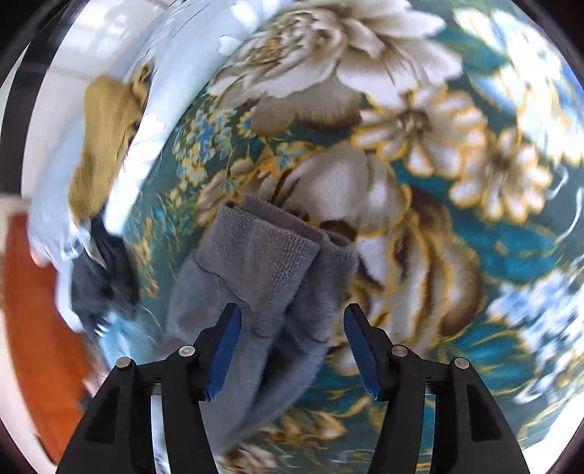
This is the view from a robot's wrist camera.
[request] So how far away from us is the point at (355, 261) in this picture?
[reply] about 0.134 m
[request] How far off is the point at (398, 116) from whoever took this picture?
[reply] about 0.124 m
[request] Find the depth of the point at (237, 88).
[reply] about 0.199 m
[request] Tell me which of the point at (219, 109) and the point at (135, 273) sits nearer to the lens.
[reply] the point at (219, 109)
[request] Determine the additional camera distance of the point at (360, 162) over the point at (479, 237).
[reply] about 0.039 m
